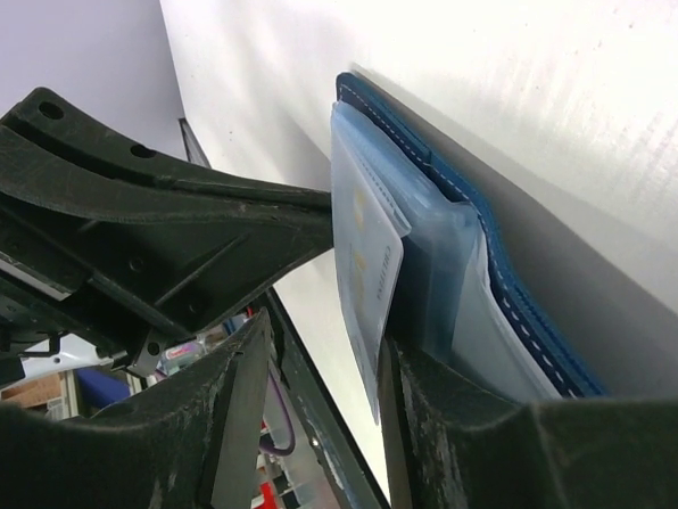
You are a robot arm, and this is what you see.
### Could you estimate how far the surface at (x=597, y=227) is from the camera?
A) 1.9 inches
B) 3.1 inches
B)

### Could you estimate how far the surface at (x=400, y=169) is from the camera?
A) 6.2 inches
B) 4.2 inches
B)

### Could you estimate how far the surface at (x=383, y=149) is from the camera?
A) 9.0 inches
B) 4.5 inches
B)

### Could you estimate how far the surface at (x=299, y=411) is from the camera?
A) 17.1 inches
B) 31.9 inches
A)

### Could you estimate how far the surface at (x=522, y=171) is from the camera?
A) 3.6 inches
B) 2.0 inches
A)

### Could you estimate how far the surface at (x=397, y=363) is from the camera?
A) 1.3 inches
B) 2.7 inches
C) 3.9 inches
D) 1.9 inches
C)

